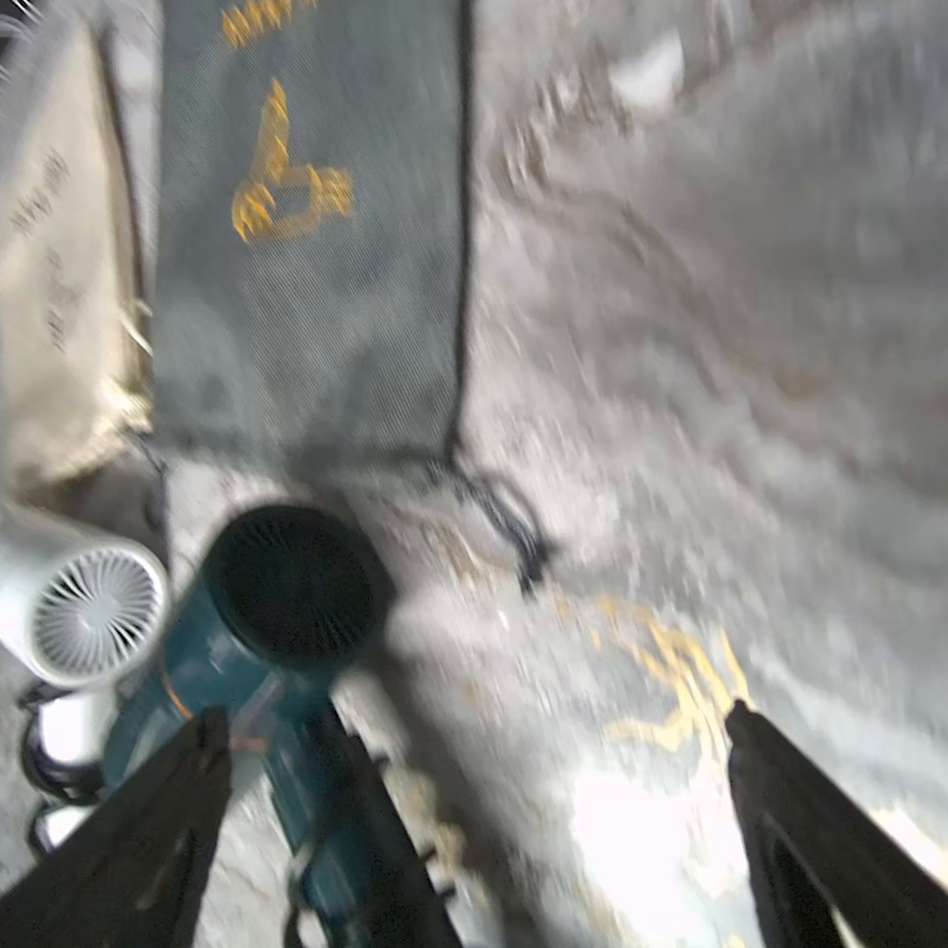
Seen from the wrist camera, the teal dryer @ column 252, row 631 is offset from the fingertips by 2.8 in left.
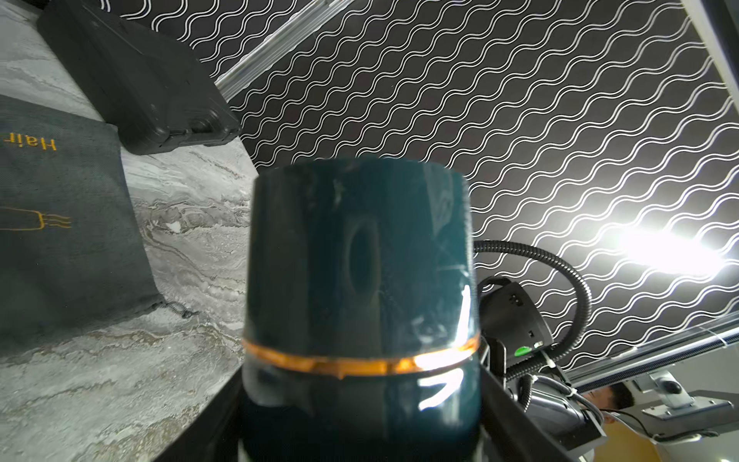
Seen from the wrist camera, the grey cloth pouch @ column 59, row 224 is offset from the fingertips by 12.2 in left.
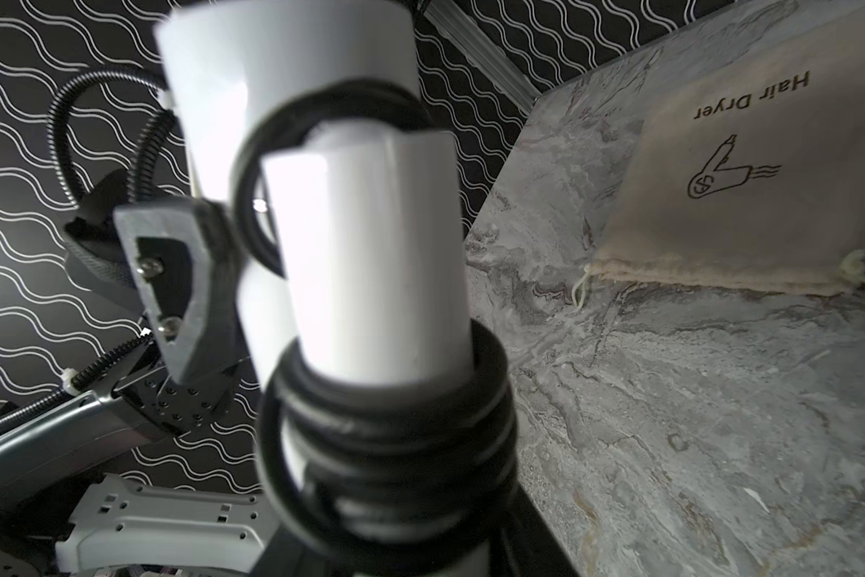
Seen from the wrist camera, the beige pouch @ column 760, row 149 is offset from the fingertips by 11.8 in right.
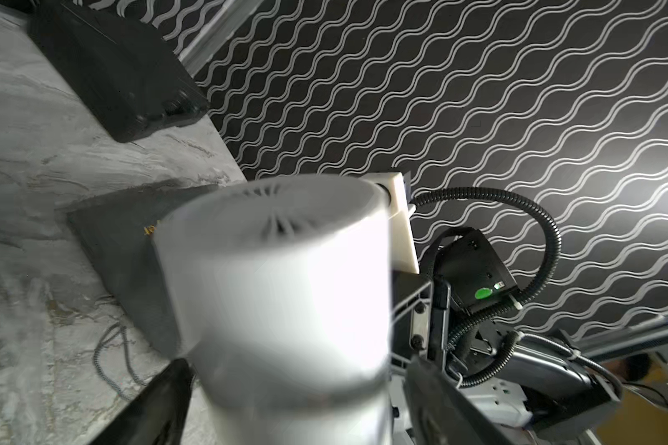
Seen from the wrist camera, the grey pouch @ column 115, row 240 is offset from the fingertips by 8.6 in left.
